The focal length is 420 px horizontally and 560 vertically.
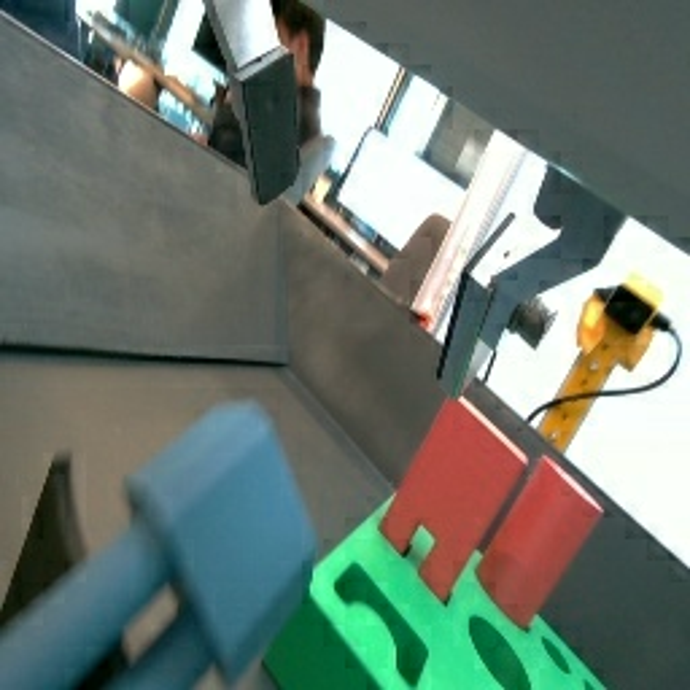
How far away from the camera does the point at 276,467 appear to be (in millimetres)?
144

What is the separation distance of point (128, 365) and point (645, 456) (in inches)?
57.87

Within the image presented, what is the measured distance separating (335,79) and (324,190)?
2.453 feet

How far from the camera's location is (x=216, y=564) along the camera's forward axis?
0.127 meters

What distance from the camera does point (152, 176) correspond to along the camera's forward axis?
1.462 ft

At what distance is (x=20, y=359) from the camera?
0.307 m

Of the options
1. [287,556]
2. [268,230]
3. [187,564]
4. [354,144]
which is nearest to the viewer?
[187,564]

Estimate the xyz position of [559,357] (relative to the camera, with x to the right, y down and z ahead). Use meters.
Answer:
(0.680, 0.028, 1.282)

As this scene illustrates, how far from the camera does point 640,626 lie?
0.427 metres

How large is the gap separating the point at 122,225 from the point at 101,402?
0.472 feet

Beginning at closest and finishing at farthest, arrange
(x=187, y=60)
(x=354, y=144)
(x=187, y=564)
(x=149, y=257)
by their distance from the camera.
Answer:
(x=187, y=564), (x=149, y=257), (x=354, y=144), (x=187, y=60)

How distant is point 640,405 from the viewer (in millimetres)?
1301

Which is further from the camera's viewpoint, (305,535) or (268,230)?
(268,230)

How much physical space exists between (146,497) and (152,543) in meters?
0.010

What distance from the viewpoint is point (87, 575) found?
0.379ft

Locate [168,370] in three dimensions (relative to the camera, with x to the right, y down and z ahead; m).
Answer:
(-0.168, 0.019, 0.418)

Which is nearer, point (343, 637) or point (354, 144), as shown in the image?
point (343, 637)

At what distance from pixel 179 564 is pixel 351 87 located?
3.344m

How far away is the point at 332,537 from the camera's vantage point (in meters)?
0.382

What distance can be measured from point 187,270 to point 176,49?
146.36 inches

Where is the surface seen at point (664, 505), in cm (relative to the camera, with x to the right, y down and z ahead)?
(99.1, 36.5, 126.2)

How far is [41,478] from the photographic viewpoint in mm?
249

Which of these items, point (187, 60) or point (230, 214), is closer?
point (230, 214)
